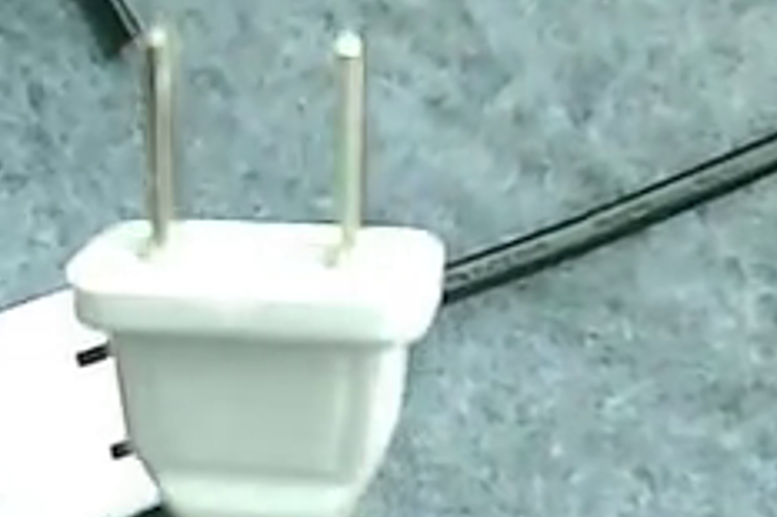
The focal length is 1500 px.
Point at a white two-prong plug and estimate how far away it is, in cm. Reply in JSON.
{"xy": [265, 338], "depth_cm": 9.6}
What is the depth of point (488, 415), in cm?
20.5
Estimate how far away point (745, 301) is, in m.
0.212
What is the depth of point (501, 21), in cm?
21.5
